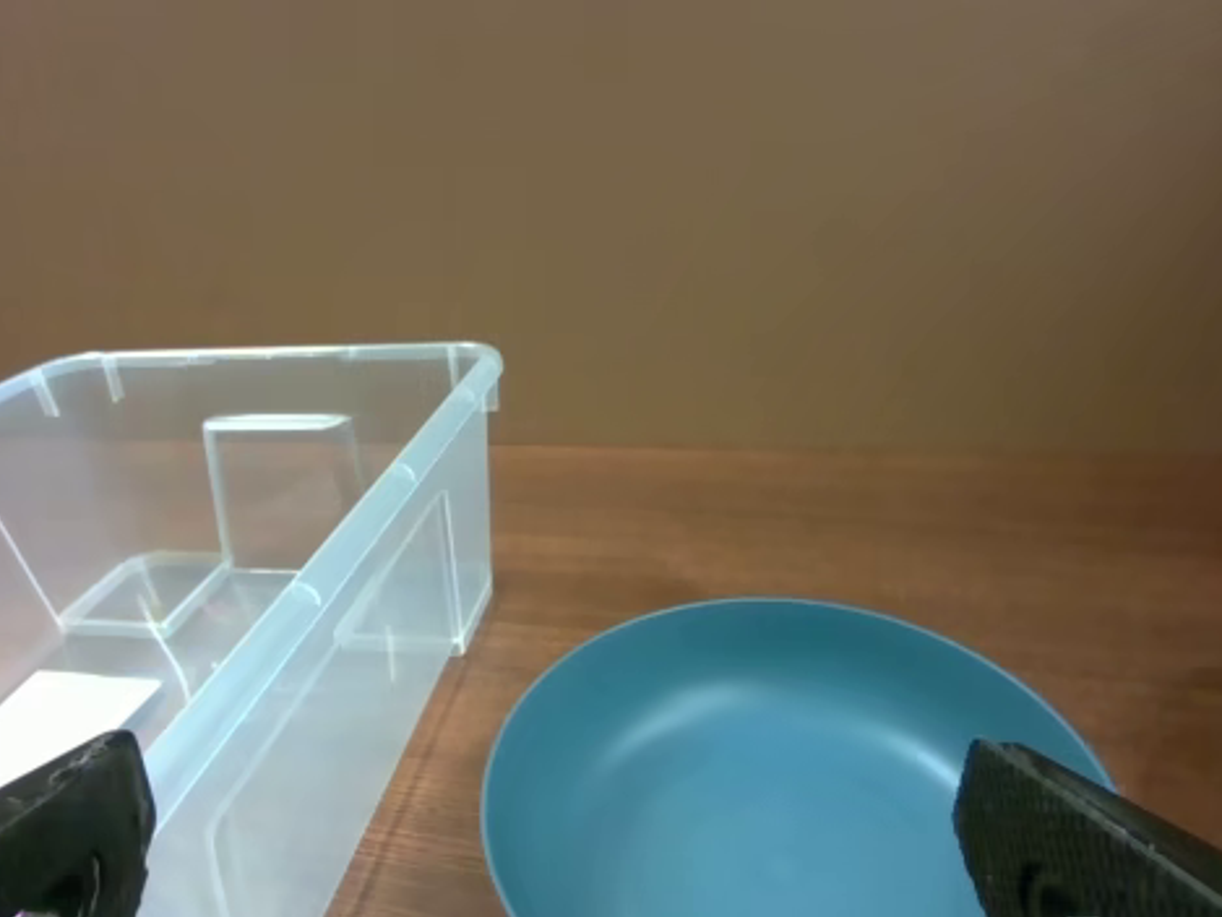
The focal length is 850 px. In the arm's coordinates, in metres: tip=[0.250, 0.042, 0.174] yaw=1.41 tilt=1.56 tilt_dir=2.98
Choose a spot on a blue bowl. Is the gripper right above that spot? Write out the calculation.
Blue bowl: pixel (730, 751)
Where the gripper would land: below the picture
Offset right in the picture ≈ 0.049 m
Offset up in the picture ≈ 0.197 m
Picture right, in the arm's axes = (cos(yaw), sin(yaw)) = (cos(1.41), sin(1.41)) = (0.160, 0.987)
Picture up, in the arm's axes = (-sin(yaw), cos(yaw)) = (-0.987, 0.160)
Move = offset right × picture right + offset up × picture up = 0.049 × (0.160, 0.987) + 0.197 × (-0.987, 0.160) = (-0.187, 0.080) m
New position = tip + move = (0.250, 0.042) + (-0.187, 0.080) = (0.063, 0.122) m
Distance to move = √((-0.187)² + 0.080²) = 0.203 m
Lined up (within 0.02 m)? 0.203 ≥ 0.02, so no
